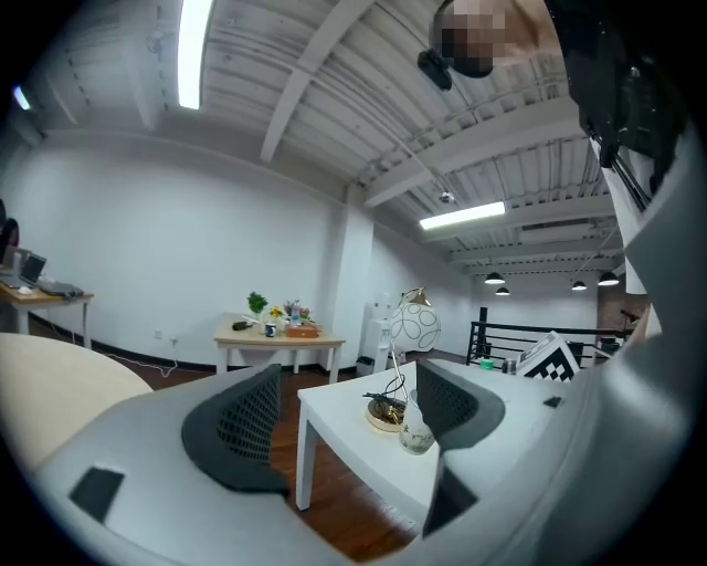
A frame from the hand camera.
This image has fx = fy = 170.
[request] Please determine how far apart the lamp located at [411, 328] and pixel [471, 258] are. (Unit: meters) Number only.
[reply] 5.79
